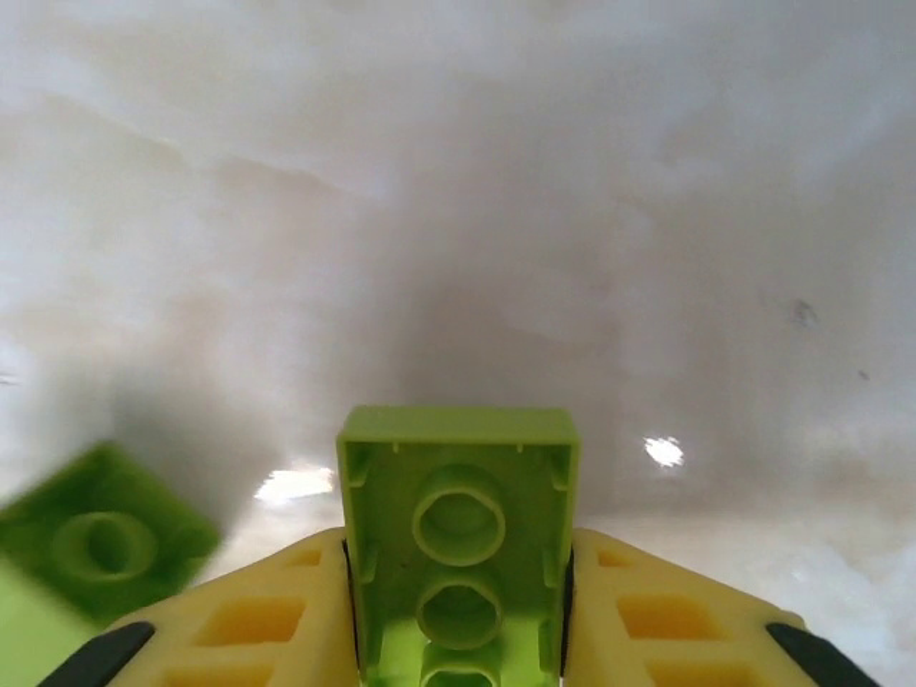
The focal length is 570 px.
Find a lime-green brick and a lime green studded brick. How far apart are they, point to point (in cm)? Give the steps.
Lime-green brick: pixel (100, 533), depth ~ 9.5 cm
Lime green studded brick: pixel (460, 494), depth ~ 8.1 cm
Difference across the image ~ 6.2 cm
Depth difference = 9.5 - 8.1 = 1.4 cm
Straight-line distance = sqrt(difference across the image**2 + depth difference**2) = sqrt(6.2**2 + 1.4**2) = 6.4 cm
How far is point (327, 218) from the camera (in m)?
0.093
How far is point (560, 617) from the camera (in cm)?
8.2
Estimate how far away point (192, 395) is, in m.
0.104
